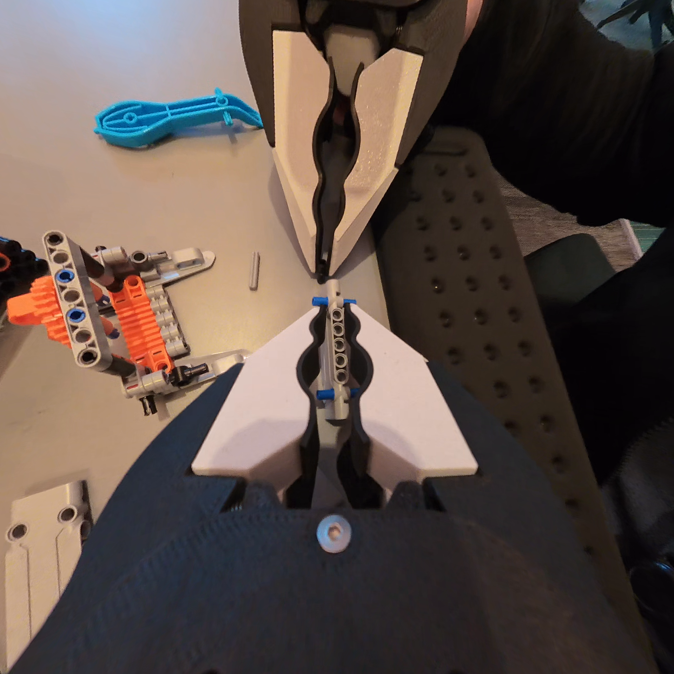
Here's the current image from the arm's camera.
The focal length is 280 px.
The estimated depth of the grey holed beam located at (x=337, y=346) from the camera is 5.5 inches.
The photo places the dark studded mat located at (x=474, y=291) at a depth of 6.8 inches.
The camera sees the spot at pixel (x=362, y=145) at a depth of 5.2 inches.
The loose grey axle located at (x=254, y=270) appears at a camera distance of 6.5 inches.
